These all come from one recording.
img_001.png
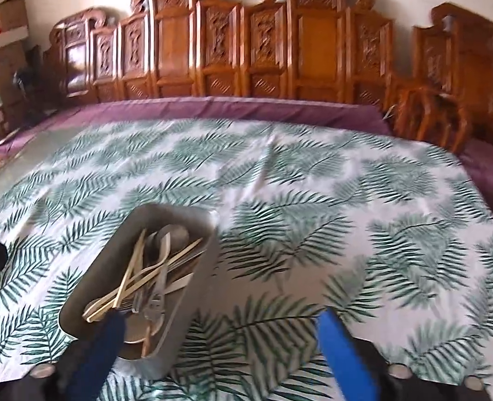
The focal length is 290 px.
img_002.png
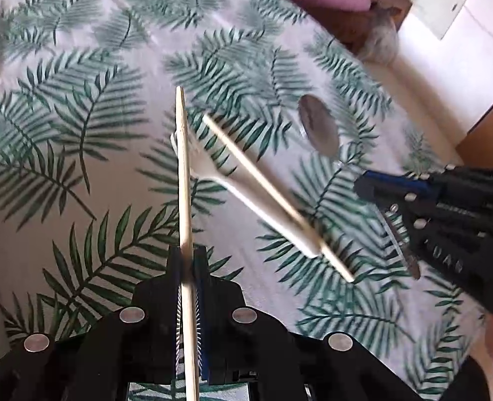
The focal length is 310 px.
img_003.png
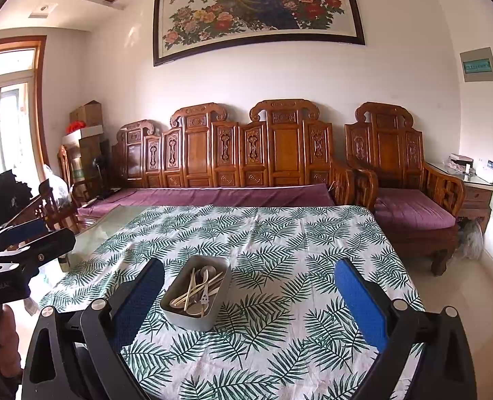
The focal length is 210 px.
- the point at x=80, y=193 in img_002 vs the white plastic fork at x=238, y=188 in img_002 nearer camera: the point at x=80, y=193 in img_002
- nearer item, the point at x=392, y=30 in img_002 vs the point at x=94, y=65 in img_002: the point at x=94, y=65 in img_002
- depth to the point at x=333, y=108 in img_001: 115.7 centimetres
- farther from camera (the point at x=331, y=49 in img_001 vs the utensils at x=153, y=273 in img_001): the point at x=331, y=49 in img_001
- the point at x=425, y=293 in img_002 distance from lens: 26.1 centimetres
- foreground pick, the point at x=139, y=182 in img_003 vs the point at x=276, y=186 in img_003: the point at x=276, y=186 in img_003
